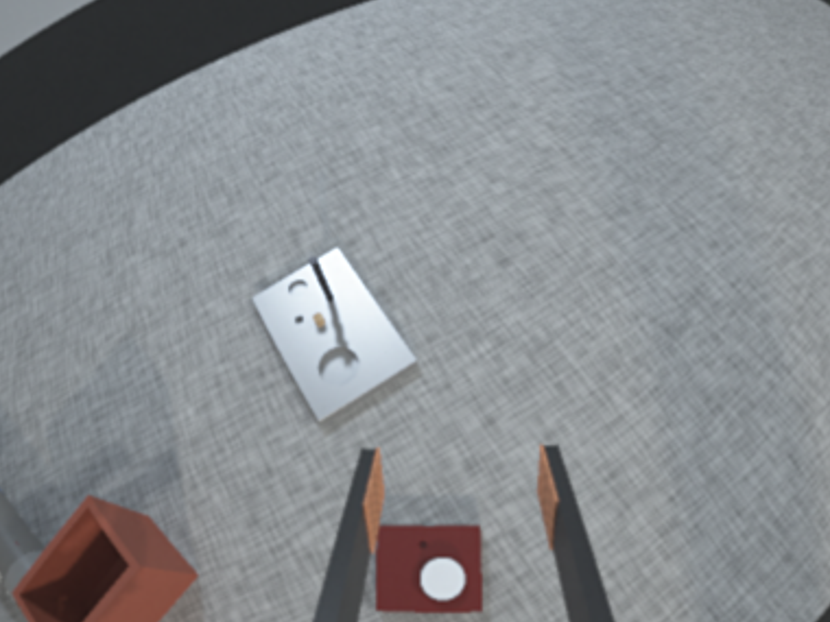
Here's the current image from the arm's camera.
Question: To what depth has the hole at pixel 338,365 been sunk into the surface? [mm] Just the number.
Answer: 7

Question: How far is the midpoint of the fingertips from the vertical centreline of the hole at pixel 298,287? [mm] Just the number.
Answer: 236

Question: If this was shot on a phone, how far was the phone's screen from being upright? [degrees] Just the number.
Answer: 59

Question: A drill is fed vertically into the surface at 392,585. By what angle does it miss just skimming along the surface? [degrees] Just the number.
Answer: 90

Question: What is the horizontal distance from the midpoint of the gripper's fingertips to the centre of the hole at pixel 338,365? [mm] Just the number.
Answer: 155

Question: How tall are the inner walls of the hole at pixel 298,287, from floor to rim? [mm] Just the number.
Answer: 4

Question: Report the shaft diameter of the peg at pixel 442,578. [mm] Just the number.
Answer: 27

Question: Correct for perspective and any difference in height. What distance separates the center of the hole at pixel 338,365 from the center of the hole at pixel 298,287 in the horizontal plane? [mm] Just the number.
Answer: 81

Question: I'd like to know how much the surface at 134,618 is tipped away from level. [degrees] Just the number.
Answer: 90

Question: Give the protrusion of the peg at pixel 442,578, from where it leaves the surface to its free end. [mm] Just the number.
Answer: 7

